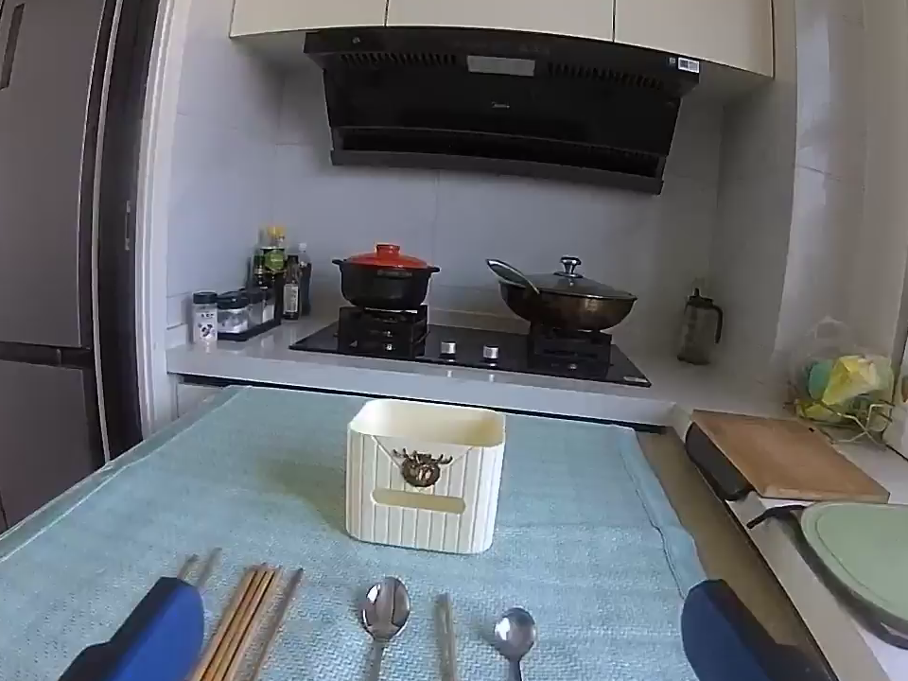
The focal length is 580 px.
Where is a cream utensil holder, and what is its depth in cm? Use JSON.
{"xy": [426, 464], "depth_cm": 57.3}
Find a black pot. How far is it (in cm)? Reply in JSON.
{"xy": [389, 276], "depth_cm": 126.0}
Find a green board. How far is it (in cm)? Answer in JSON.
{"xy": [887, 558], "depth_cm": 45.3}
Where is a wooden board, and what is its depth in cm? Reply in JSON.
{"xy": [782, 456], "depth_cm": 72.0}
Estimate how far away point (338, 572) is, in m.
0.550
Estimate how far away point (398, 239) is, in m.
1.562
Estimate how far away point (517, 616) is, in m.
0.468
